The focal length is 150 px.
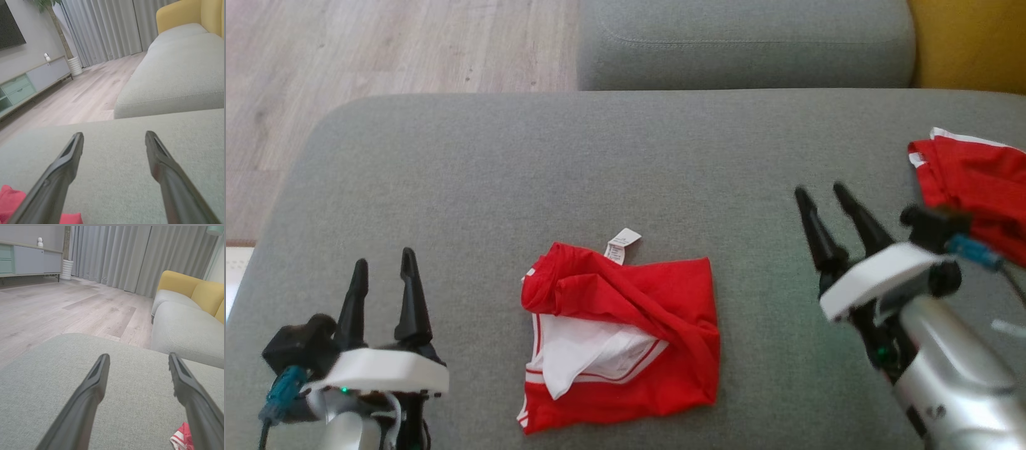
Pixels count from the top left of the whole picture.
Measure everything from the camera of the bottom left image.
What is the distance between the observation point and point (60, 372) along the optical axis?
1.063 feet

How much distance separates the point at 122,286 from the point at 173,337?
3315mm

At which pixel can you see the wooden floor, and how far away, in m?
[32, 306], 1.651 m

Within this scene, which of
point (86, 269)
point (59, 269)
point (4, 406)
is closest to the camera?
point (4, 406)

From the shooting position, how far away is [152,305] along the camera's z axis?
2914mm

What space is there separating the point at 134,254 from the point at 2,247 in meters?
2.53

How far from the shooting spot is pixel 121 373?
0.34m

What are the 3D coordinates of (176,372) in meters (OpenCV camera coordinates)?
(0.036, 0.020, 0.081)

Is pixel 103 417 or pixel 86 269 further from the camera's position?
pixel 86 269

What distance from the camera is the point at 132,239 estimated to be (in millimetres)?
3340

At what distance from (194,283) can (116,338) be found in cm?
205.0

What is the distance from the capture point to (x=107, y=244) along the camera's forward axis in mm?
3504

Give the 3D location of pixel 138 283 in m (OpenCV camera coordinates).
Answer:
(0.629, -1.304, 3.676)

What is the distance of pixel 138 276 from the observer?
360.3 cm

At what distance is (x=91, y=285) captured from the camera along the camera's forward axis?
337.2 centimetres

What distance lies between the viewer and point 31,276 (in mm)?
2927

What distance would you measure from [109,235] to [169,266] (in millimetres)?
1486

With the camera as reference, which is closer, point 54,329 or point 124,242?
point 54,329
